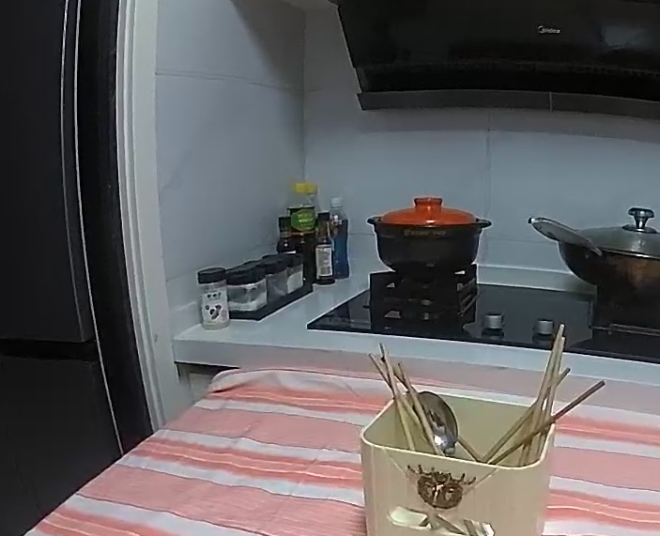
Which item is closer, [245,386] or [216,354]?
[245,386]

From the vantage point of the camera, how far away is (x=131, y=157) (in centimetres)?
96.8

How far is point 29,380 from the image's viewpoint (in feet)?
4.042

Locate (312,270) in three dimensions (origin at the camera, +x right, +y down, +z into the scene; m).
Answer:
(-0.043, 0.006, 1.413)

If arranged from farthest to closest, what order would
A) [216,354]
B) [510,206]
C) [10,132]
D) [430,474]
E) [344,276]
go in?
[344,276] > [510,206] > [10,132] > [216,354] > [430,474]

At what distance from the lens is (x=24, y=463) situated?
4.387ft

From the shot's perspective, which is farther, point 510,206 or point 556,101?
point 510,206

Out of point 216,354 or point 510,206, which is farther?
point 510,206

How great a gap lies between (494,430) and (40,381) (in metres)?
1.079

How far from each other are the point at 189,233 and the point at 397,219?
405mm

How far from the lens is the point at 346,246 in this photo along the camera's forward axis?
1.515m

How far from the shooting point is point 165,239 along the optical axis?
106.2 cm

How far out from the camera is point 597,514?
1.678 feet

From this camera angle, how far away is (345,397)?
0.853 meters

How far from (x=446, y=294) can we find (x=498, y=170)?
40.2 centimetres

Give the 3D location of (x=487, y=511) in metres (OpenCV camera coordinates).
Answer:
(0.127, 0.196, 0.426)

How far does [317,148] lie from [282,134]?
0.131 meters

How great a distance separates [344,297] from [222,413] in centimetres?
48.4

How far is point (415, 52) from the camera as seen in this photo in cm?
121.6

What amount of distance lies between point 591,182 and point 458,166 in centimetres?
31.9

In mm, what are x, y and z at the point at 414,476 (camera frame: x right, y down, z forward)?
(69, 172, 452)

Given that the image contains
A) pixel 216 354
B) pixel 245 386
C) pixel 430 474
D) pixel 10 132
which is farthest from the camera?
pixel 10 132

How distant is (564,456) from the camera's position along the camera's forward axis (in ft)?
2.094
